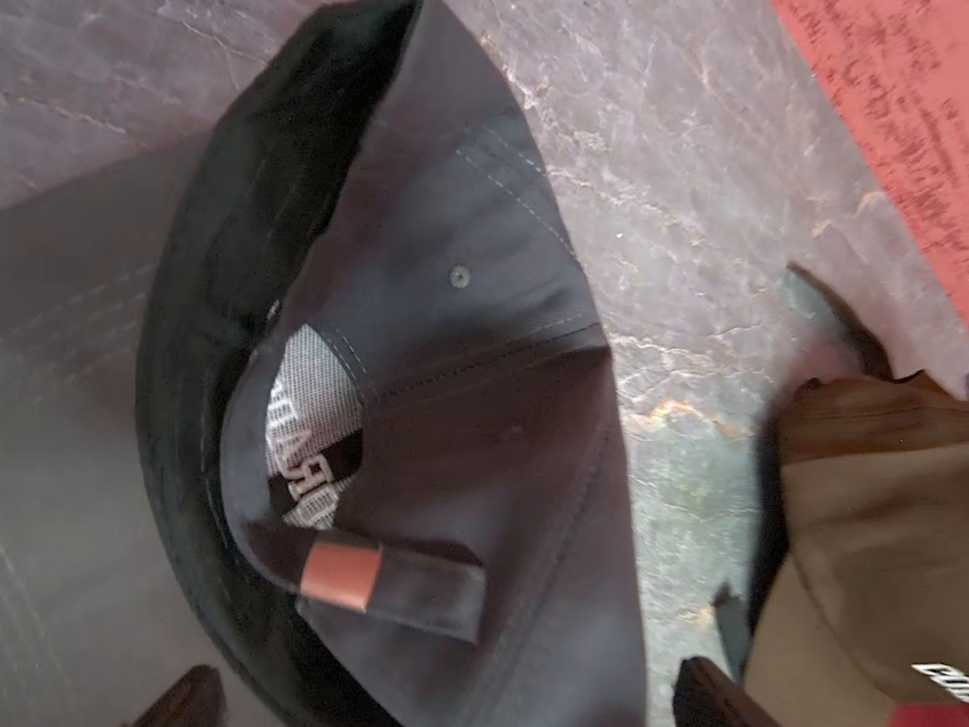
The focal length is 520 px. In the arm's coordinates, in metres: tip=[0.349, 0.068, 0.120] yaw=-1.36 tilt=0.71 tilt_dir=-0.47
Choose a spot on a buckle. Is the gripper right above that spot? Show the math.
Buckle: at (341, 567)
Where the gripper would land: (364, 608)
Offset right in the picture ≈ -0.004 m
Offset up in the picture ≈ 0.009 m
Picture right, in the arm's axes = (cos(yaw), sin(yaw)) = (cos(-1.36), sin(-1.36)) = (0.209, -0.978)
Picture up, in the arm's axes = (-sin(yaw), cos(yaw)) = (0.978, 0.209)
Move = offset right × picture right + offset up × picture up = -0.004 × (0.209, -0.978) + 0.009 × (0.978, 0.209) = (0.008, 0.006) m
New position = tip + move = (0.349, 0.068) + (0.008, 0.006) = (0.357, 0.074) m
Distance to move = √(0.008² + 0.006²) = 0.010 m
Lined up (within 0.02 m)? 0.010 < 0.02, so yes
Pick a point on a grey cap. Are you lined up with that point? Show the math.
Grey cap: at (476, 384)
Where the gripper would land: (364, 608)
Offset right in the picture ≈ 0.048 m
Offset up in the picture ≈ 0.059 m
Picture right, in the arm's axes = (cos(yaw), sin(yaw)) = (cos(-1.36), sin(-1.36)) = (0.209, -0.978)
Picture up, in the arm's axes = (-sin(yaw), cos(yaw)) = (0.978, 0.209)
Move = offset right × picture right + offset up × picture up = 0.048 × (0.209, -0.978) + 0.059 × (0.978, 0.209) = (0.068, -0.035) m
New position = tip + move = (0.349, 0.068) + (0.068, -0.035) = (0.417, 0.033) m
Distance to move = √(0.068² + (-0.035)²) = 0.076 m
Lined up (within 0.02 m)? 0.076 ≥ 0.02, so no
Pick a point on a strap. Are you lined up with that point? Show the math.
Strap: at (427, 595)
Where the gripper would land: (364, 608)
Offset right in the picture ≈ 0.014 m
Offset up in the picture ≈ 0.003 m
Picture right, in the arm's axes = (cos(yaw), sin(yaw)) = (cos(-1.36), sin(-1.36)) = (0.209, -0.978)
Picture up, in the arm's axes = (-sin(yaw), cos(yaw)) = (0.978, 0.209)
Move = offset right × picture right + offset up × picture up = 0.014 × (0.209, -0.978) + 0.003 × (0.978, 0.209) = (0.006, -0.013) m
New position = tip + move = (0.349, 0.068) + (0.006, -0.013) = (0.355, 0.055) m
Distance to move = √(0.006² + (-0.013)²) = 0.014 m
Lined up (within 0.02 m)? 0.014 < 0.02, so yes
